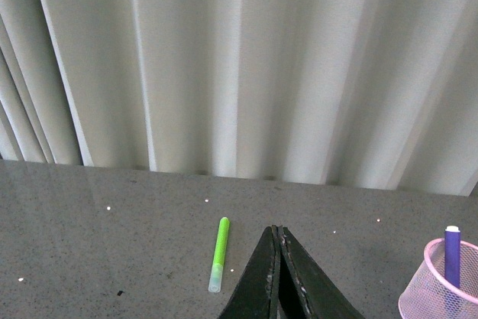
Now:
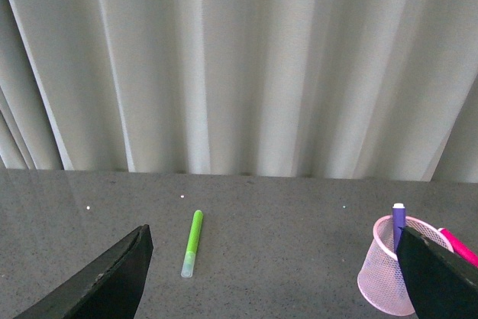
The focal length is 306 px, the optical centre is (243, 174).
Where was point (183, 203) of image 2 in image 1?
[208, 208]
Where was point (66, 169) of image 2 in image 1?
[85, 165]
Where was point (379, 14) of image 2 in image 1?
[435, 13]
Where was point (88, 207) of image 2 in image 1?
[108, 208]
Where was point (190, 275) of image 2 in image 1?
[218, 290]
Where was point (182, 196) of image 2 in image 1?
[206, 200]
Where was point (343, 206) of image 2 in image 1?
[378, 220]
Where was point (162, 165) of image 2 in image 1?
[184, 165]
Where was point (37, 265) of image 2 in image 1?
[56, 270]
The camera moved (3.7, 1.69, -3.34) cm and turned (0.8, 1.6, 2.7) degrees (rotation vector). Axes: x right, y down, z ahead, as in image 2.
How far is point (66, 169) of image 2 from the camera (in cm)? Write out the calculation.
Match in image 1: (85, 165)
Lens distortion: small
With the camera's turn undone = (85, 165) rotated by (-0.8, -1.6, -2.7) degrees = (74, 177)
Disparity in x = 74 - 66 = 8 px, too small to triangulate
Depth by eye ≈ 64.9 cm
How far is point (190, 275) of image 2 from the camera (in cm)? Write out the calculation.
Match in image 1: (218, 290)
Lens distortion: small
With the camera's turn undone = (218, 290) rotated by (-0.8, -1.6, -2.7) degrees = (215, 296)
Disparity in x = 215 - 190 = 25 px
Pixels from centre = 215 - 243 = -28 px
Depth = (focal length · move right - pixels from centre · move ahead) / disparity = (306 · 3.7 - (-28) · (-3.34)) / 25 = (1132.2 - 93.52) / 25 = 1038.68 / 25 = 41.5 cm
